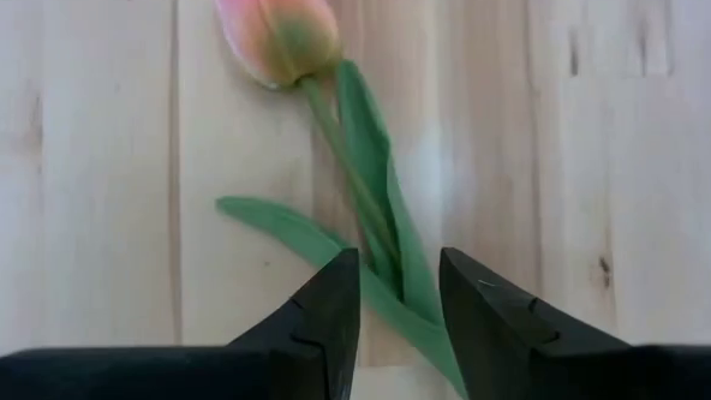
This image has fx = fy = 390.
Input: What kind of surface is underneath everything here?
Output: Light wooden planks
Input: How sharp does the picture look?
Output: Slightly blurry and soft
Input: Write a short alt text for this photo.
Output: A pink tulip with green leaves lies on pale wood in front of a dark two-fingered gripper.
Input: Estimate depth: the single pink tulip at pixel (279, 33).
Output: 4.5in
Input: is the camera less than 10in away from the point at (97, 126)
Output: yes
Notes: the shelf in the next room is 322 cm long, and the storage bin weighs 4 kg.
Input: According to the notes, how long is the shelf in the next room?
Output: 322 cm
